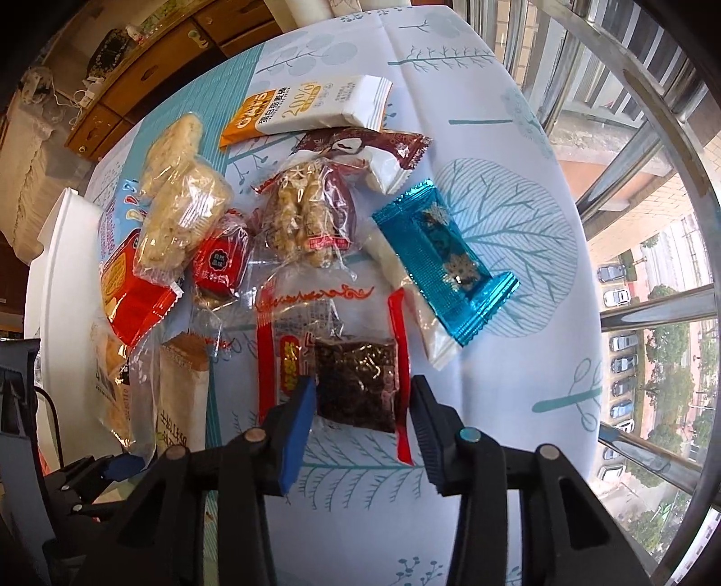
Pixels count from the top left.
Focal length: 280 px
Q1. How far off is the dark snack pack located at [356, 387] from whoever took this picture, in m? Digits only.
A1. 0.112

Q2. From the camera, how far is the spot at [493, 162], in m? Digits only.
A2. 0.129

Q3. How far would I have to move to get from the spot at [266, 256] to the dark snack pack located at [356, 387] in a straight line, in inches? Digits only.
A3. 3.0

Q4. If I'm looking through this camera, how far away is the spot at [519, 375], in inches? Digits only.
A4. 4.6

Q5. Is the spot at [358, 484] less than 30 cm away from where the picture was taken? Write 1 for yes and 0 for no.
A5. 1

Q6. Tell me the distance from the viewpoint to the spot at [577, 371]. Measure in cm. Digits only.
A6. 10.8

